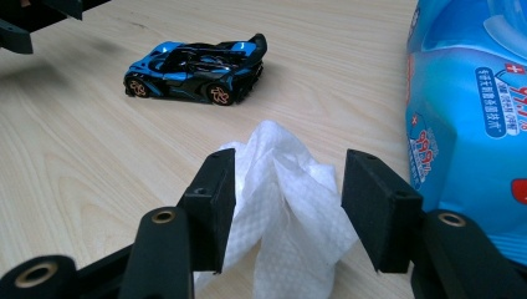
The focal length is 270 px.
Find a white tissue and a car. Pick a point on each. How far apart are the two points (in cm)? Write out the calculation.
White tissue: at (291, 278), depth ≈ 10.5 cm
Car: at (204, 72), depth ≈ 22.4 cm
Gap in the image plane ≈ 12.8 cm
Depth gap = 22.4 - 10.5 = 11.9 cm
Distance = sqrt(gap in the image plane^2 + depth gap^2) = sqrt(12.8^2 + 11.9^2) = 17.5 cm
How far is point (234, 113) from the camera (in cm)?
22.6
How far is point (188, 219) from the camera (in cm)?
6.5
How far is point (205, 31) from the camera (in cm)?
35.1
